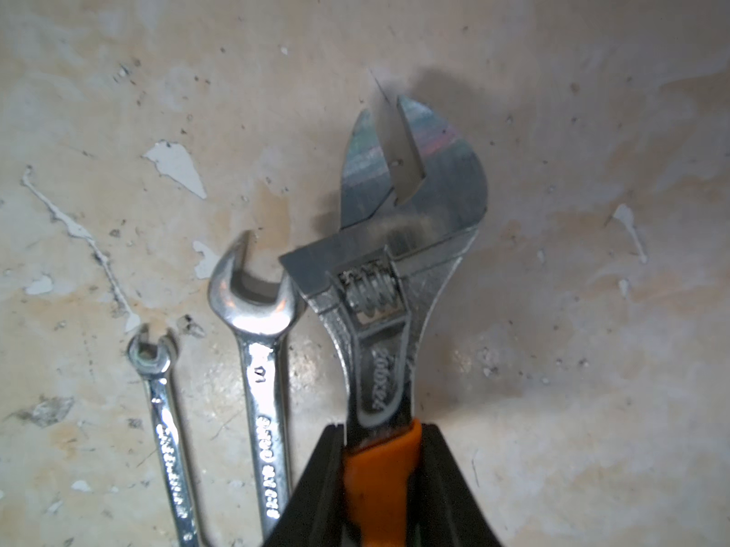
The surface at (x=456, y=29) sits 8.5 cm from the camera.
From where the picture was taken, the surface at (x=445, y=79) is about 8.8 cm away.
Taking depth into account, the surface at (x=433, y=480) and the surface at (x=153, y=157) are 11.1 cm apart.
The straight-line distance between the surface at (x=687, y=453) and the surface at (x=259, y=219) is 17.6 cm.
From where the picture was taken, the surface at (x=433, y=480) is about 6.6 cm away.
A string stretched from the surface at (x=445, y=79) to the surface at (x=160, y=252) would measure 10.1 cm.
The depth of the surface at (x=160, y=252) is 9.9 cm.
